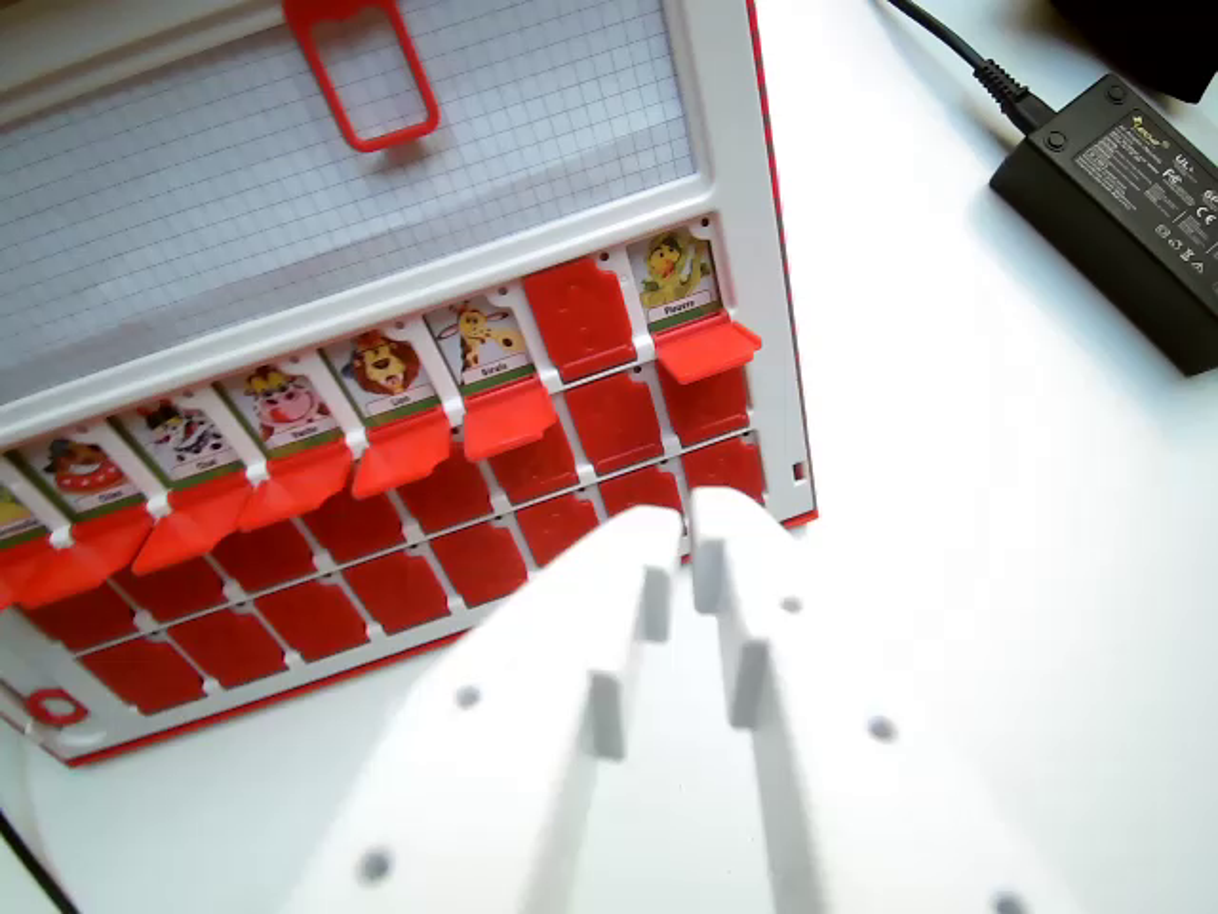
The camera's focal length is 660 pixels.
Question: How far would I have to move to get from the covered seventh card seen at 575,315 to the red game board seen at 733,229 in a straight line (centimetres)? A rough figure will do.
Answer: Approx. 5cm

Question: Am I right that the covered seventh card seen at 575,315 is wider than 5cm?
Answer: Nope

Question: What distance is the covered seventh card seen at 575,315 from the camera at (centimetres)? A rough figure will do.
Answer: Approx. 19cm

